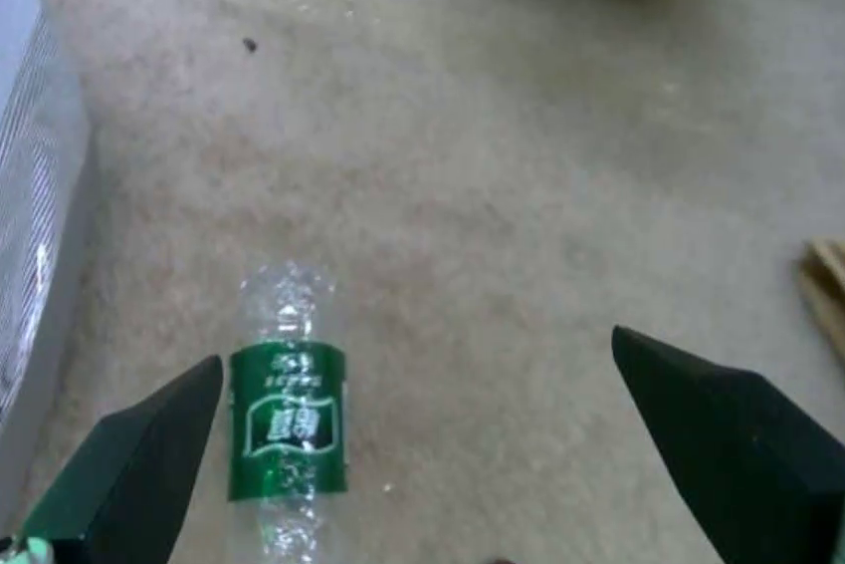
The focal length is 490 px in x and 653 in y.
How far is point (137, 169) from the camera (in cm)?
31.2
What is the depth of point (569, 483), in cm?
29.7
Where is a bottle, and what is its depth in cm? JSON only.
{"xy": [289, 369], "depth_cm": 22.6}
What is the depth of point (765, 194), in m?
0.415
